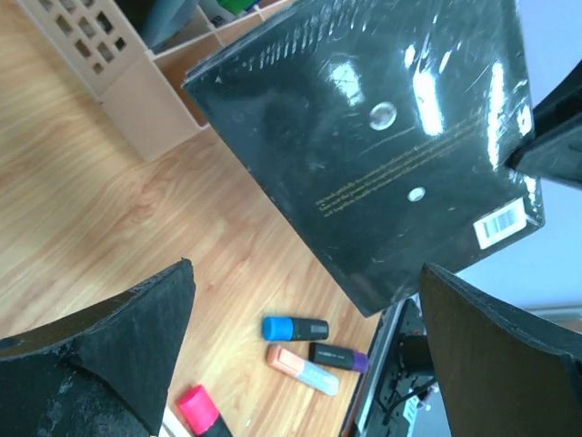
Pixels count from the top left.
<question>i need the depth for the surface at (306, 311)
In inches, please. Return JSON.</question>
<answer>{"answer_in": 19}</answer>
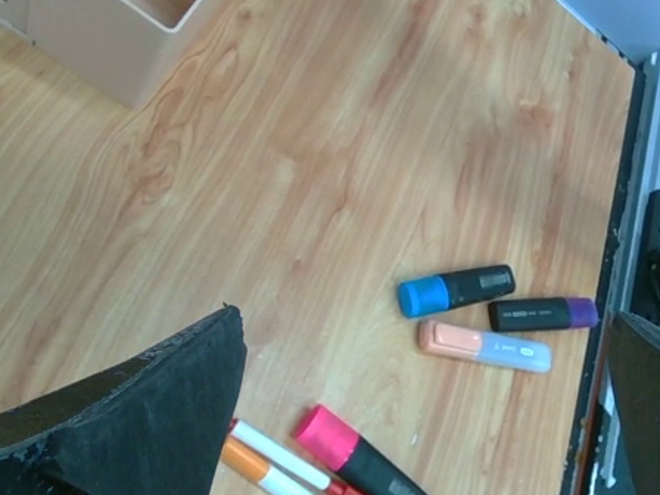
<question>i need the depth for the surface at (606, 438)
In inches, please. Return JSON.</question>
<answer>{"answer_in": 20}</answer>
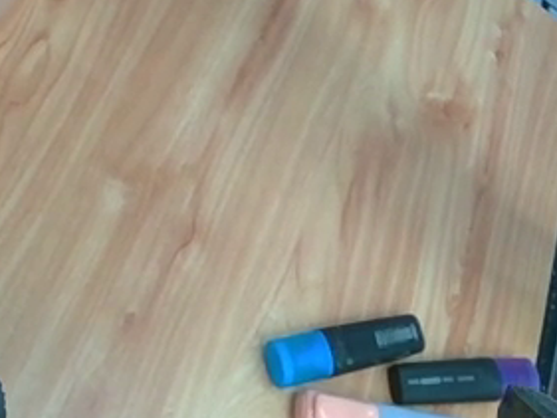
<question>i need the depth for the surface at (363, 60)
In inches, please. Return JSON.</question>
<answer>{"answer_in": 23}</answer>
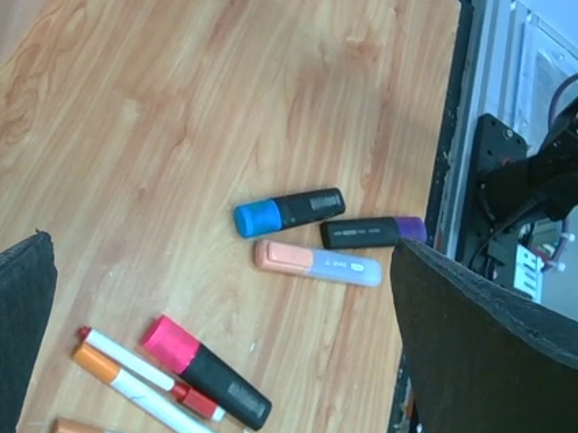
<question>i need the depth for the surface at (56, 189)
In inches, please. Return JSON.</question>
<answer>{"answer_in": 15}</answer>
